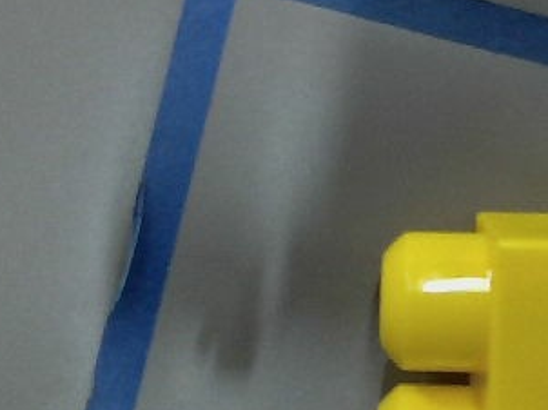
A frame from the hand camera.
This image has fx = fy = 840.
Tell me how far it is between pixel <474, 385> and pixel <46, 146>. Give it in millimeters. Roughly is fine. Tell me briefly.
Estimated: 100 mm.
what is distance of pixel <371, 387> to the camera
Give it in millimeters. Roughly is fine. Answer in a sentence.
I'd estimate 184 mm.
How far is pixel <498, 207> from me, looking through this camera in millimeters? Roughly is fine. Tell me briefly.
175 mm.
